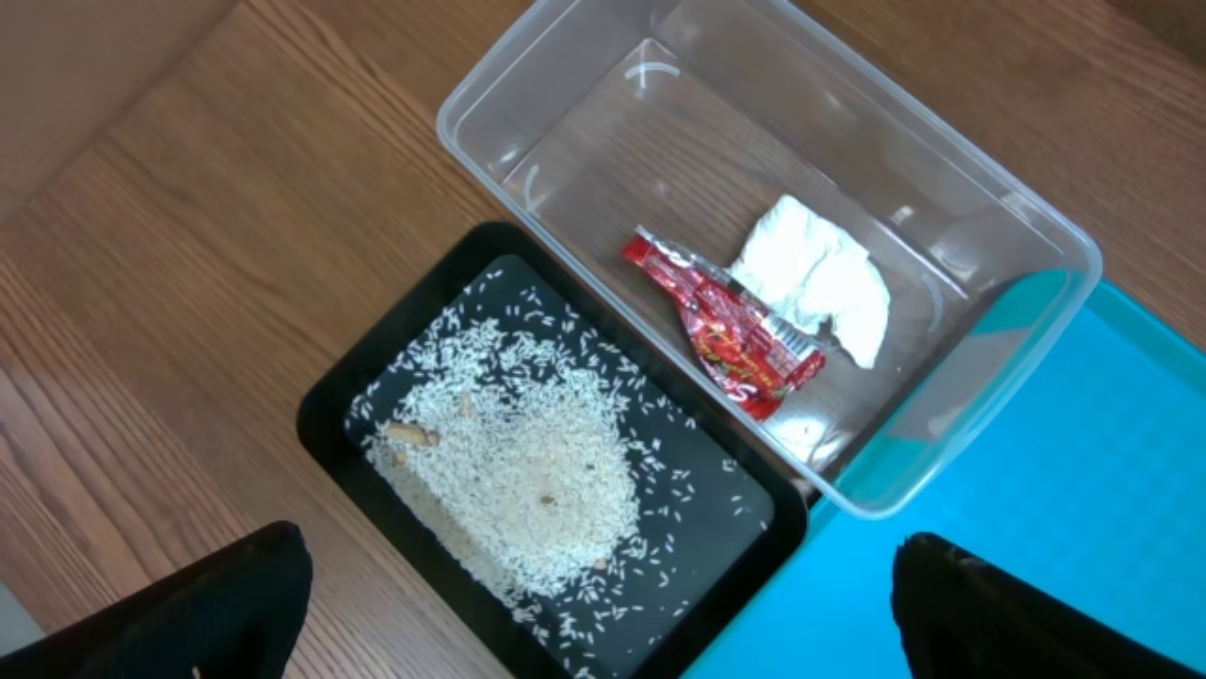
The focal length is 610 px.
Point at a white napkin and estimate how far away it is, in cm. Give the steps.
Pixel: (813, 280)
Opposite edges: (750, 233), (887, 323)
Size in the image = √((887 − 750)² + (323 − 233)²) = 164 px
Actual size ≈ 10.1 cm
Depth = focal length × actual size ÷ size in the image = 610 × 10.1 ÷ 164 = 37.6 cm
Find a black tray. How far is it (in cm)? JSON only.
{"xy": [358, 406], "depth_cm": 41.1}
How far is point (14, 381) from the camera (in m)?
0.434
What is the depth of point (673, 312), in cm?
39.9
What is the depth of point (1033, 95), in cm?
42.2
